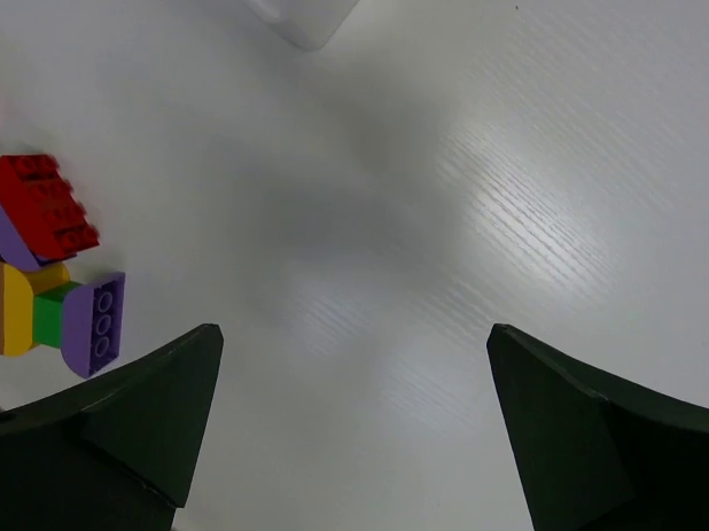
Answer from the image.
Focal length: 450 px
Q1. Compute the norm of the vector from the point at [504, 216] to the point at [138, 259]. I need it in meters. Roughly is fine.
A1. roughly 0.23 m

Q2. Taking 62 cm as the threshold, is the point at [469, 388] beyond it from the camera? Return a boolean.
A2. False

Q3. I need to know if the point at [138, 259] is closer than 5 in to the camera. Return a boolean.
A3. False

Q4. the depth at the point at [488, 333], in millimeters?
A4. The point at [488, 333] sits about 274 mm away.

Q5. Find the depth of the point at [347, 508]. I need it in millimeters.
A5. Close to 321 mm.

